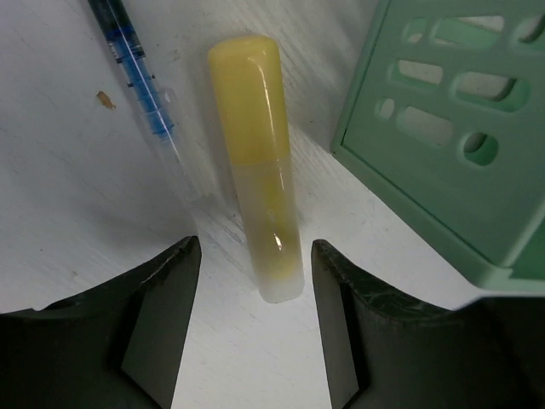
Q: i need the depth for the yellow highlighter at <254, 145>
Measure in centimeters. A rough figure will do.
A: 12 cm.
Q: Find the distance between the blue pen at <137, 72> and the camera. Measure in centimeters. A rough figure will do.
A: 11 cm.
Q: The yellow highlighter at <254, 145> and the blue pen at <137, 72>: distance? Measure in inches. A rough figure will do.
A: 2 in.
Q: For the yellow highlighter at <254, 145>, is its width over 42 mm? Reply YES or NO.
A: NO.
